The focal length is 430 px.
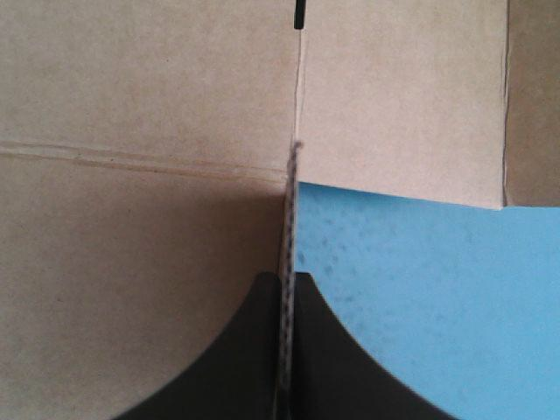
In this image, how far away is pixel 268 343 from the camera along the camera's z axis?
8.5 centimetres

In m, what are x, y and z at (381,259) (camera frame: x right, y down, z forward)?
(0.055, 0.037, 0.231)

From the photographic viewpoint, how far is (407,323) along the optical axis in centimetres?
23.5

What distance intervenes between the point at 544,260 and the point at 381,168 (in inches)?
5.33

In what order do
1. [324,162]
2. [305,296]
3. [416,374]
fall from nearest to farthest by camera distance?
[305,296] → [324,162] → [416,374]

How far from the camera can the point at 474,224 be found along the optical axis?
0.247m

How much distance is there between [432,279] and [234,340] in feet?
0.601

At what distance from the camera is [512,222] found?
25.4 cm

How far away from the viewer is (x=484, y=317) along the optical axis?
0.818ft

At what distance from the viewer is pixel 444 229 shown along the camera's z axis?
241mm

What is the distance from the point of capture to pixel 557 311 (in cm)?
26.4

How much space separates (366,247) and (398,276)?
0.083 ft

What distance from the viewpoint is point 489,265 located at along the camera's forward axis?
250 millimetres

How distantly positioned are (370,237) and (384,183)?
38mm

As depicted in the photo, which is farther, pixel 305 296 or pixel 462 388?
pixel 462 388

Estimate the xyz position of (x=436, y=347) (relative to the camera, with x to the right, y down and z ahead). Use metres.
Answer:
(0.087, 0.087, 0.240)

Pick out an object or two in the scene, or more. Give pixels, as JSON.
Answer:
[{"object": "brown box", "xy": [139, 88]}]

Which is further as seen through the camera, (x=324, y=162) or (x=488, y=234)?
(x=488, y=234)
